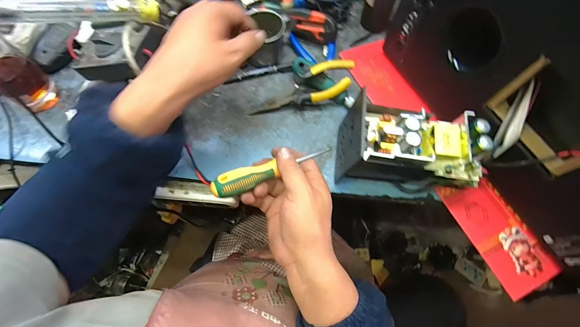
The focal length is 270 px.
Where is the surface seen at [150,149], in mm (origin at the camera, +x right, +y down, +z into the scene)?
(-138, -14, 267)

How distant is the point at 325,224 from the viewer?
0.291 metres

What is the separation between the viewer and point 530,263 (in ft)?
1.111

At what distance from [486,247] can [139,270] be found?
1127mm

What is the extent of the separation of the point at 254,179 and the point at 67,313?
20.2cm

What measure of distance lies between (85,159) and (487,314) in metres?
1.431

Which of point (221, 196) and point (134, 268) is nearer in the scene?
point (221, 196)

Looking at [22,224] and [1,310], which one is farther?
[22,224]

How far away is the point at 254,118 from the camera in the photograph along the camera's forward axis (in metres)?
0.417

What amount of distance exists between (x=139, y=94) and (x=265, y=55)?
24.1 centimetres

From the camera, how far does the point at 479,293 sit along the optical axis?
1102 millimetres

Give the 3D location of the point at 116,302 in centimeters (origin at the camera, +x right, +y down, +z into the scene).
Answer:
(-16.7, 13.4, 26.0)

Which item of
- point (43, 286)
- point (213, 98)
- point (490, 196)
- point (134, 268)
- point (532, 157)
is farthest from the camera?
point (134, 268)

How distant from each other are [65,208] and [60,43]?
338 millimetres

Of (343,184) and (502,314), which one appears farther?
(502,314)

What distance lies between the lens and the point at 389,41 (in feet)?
1.417

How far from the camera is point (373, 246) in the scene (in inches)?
43.61

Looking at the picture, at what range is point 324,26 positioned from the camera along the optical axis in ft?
1.437

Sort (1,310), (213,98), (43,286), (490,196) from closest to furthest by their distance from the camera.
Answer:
(1,310) < (43,286) < (490,196) < (213,98)

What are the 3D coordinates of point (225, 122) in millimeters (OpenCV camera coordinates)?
(-100, -63, 417)

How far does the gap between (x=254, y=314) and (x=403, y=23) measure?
0.424m

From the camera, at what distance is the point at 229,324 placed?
0.865 feet

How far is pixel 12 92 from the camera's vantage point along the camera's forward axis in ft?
1.237
